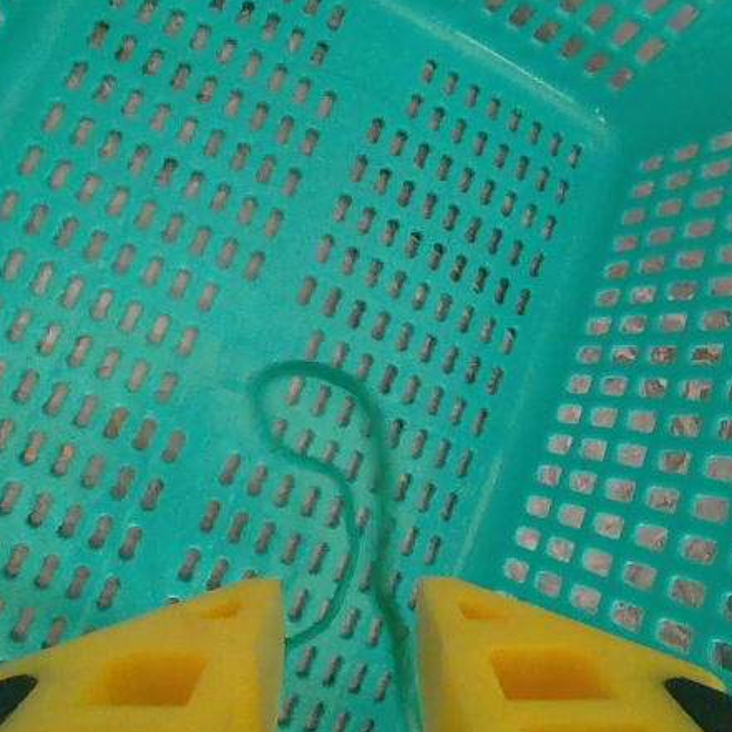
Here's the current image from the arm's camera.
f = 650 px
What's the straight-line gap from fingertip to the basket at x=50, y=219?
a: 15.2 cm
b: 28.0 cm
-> a
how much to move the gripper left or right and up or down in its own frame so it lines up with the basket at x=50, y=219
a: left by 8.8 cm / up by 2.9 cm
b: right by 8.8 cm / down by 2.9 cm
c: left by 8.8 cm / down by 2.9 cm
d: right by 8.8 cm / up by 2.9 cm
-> a
